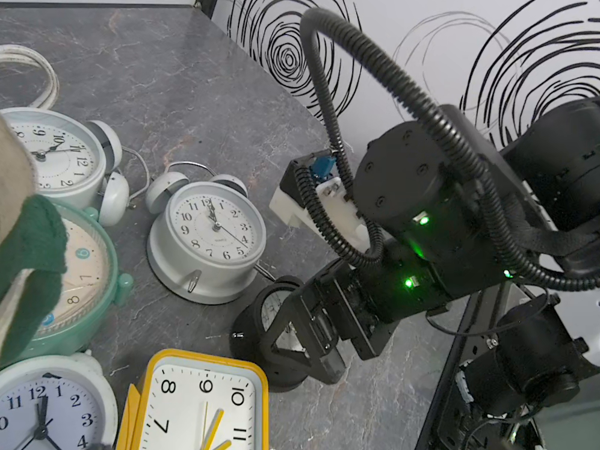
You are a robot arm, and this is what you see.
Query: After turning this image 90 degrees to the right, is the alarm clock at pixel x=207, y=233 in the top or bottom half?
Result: Top.
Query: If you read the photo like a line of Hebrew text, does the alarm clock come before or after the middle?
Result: After.
